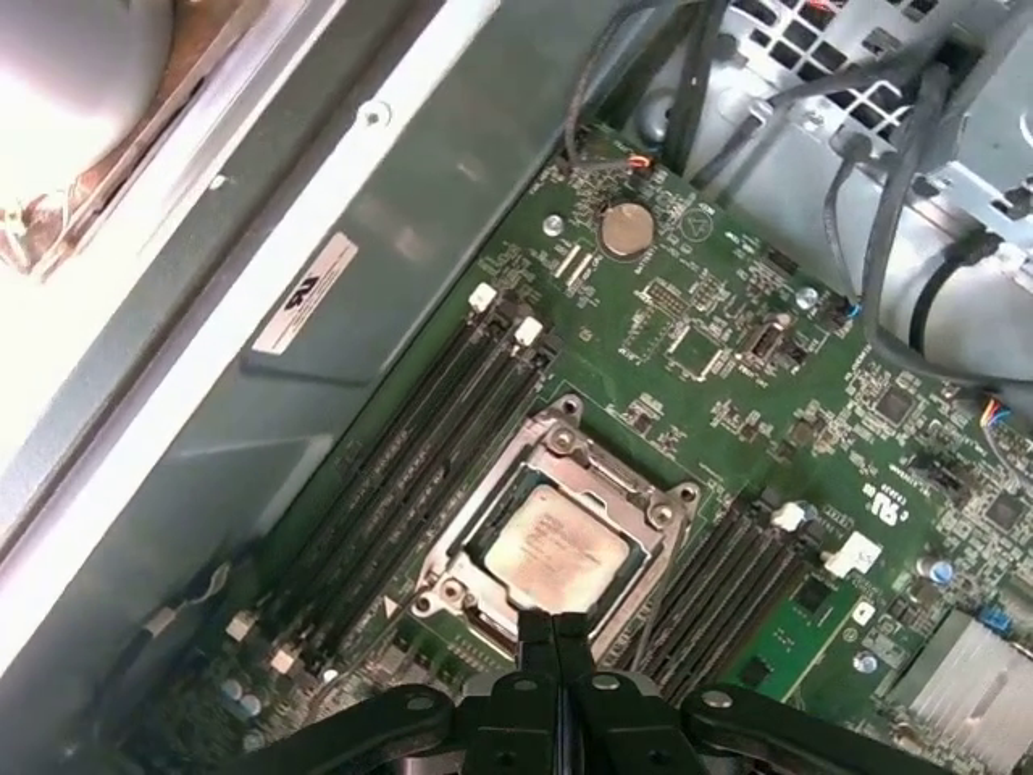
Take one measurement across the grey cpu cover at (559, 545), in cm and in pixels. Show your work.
Physical size ≈ 8.4 cm
Edge pixels: (486, 645), (621, 461)
Size in pixels = √((621 - 486)² + (645 - 461)²) = 228 px
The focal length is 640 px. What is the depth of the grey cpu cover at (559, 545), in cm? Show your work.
Distance from the camera = focal length · physical size / size in pixels = 640 · 8.4 / 228 = 23.6 cm
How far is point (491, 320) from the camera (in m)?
0.234
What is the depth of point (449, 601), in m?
0.237
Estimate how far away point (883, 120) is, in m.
0.242
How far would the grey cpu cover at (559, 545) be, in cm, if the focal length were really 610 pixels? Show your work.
Distance from the camera = focal length · physical size / size in pixels = 610 · 8.4 / 228 = 22.5 cm
